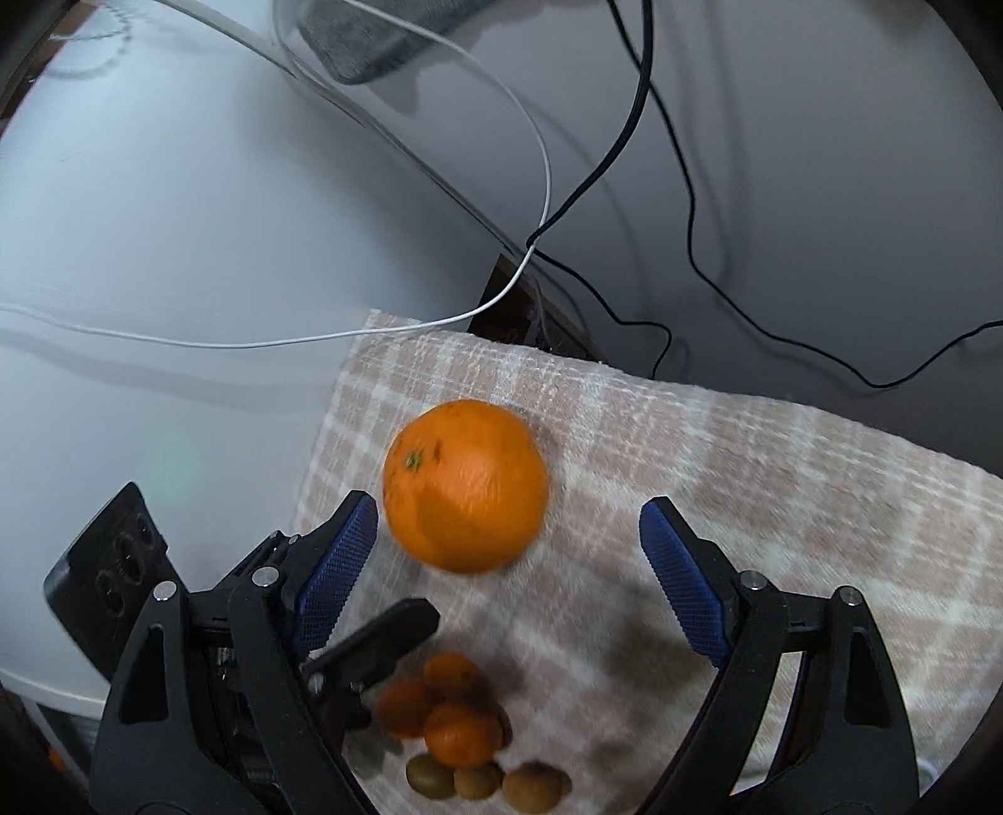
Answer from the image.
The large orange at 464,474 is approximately 6.4 centimetres in width.
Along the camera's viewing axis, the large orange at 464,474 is 13.0 centimetres out.
